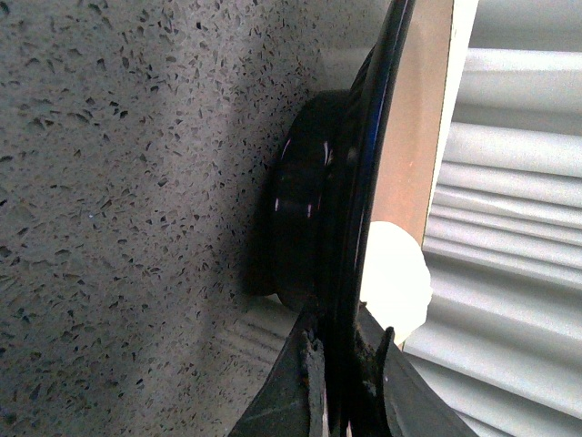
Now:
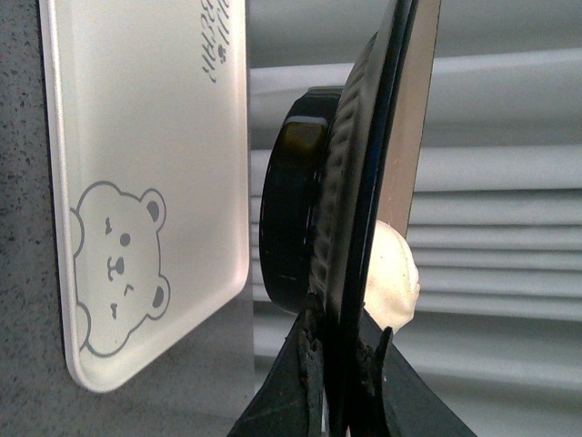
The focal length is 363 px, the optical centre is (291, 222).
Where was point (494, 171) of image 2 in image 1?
out of view
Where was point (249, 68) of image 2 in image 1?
[470, 48]
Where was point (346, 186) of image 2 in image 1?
on the gripper
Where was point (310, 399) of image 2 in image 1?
on the gripper
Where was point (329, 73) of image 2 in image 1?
[556, 61]
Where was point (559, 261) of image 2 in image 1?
out of view
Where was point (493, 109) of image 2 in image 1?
out of view
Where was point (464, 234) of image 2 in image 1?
out of view
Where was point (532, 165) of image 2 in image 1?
out of view
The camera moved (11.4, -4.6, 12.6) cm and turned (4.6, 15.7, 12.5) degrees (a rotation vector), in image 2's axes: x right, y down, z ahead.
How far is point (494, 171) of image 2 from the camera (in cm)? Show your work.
Same point in image 1: out of view, so can't triangulate
Estimated depth ≈ 41.9 cm
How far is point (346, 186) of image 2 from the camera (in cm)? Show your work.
Same point in image 1: it moves with the camera, so can't triangulate
Estimated depth ≈ 8.0 cm
